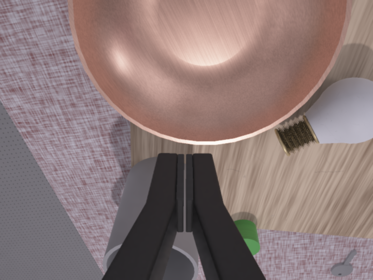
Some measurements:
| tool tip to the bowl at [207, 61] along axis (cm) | 13.5 |
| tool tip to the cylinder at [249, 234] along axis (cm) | 10.8 |
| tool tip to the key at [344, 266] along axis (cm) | 11.7 |
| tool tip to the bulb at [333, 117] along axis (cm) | 9.5 |
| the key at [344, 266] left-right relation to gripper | right |
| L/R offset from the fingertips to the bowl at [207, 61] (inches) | 0.7 right |
